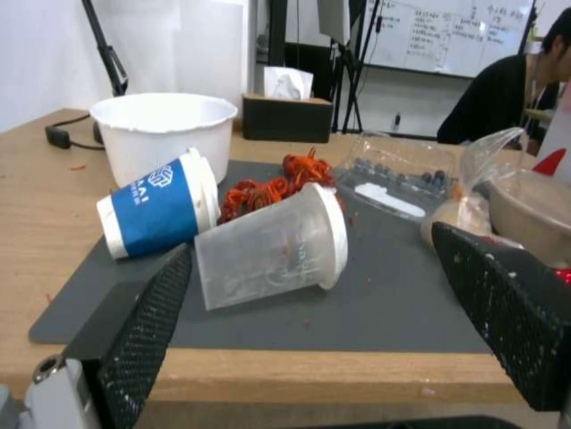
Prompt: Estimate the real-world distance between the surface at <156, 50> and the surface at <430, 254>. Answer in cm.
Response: The surface at <156, 50> and the surface at <430, 254> are 73.3 cm apart.

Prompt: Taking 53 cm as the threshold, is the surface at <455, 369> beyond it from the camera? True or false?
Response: false

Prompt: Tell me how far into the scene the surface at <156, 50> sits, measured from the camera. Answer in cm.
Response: In camera coordinates, the surface at <156, 50> has a depth of 74.8 cm.

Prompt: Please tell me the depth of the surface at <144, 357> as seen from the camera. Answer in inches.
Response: The range from the camera to the surface at <144, 357> is 3.4 in.

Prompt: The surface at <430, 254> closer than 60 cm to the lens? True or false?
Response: true

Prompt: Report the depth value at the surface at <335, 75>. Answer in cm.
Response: The camera is separated from the surface at <335, 75> by 236.2 cm.

